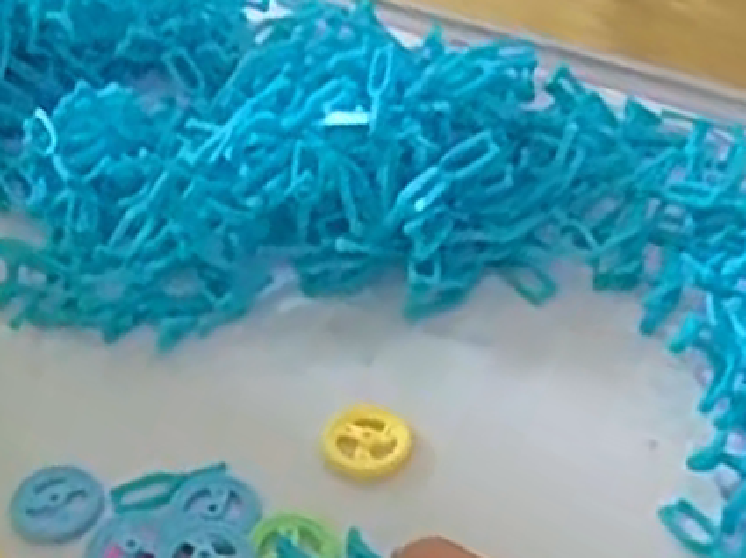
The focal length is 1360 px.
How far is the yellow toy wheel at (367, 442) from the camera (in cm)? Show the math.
Edges: (319, 442), (415, 442)
True size ≈ 3.2 cm
Size in pixels = 415 − 319 = 96 px
Depth = focal length × true size / size in pixels = 1360 × 3.2 / 96 = 45.3 cm
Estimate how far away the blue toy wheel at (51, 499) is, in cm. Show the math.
Edges: (9, 504), (105, 504)
True size ≈ 3.2 cm
Size in pixels = 105 − 9 = 96 px
Depth = focal length × true size / size in pixels = 1360 × 3.2 / 96 = 45.3 cm
